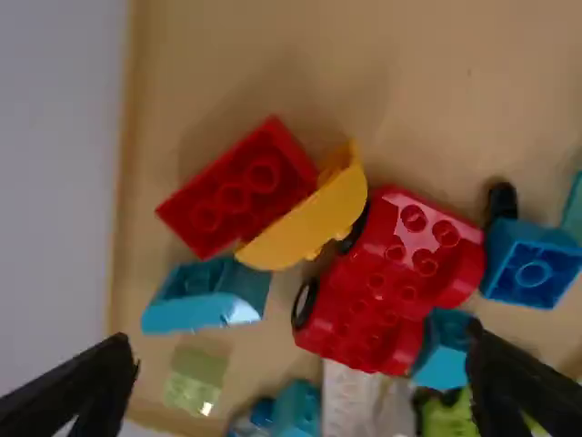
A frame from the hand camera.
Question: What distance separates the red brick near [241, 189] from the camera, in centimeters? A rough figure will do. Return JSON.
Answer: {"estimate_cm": 14}

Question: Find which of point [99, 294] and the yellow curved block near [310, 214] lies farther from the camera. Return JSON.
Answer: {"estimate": "point [99, 294]"}

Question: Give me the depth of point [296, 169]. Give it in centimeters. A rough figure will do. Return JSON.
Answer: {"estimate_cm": 14}

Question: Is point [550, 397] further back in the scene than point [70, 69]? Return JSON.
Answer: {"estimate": false}

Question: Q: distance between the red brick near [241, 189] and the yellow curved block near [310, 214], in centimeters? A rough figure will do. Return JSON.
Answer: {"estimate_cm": 3}

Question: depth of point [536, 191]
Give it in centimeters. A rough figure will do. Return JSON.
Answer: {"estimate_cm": 16}

